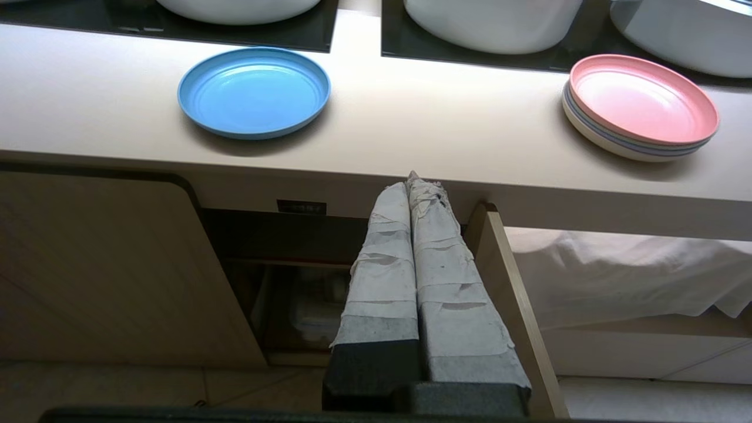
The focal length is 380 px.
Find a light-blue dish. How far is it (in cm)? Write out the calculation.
Pixel: (254, 91)
Edge pixels: (178, 93), (329, 93)
Size in pixels = 329 − 178 = 151 px
True size ≈ 19.8 cm
Distance = focal length × true size ÷ size in pixels = 380 × 19.8 ÷ 151 = 49.8 cm
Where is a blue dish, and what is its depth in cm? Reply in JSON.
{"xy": [670, 153], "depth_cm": 49.4}
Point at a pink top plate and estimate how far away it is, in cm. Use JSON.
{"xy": [630, 93], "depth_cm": 58.8}
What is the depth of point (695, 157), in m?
0.547
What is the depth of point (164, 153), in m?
0.456
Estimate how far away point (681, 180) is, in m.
0.514
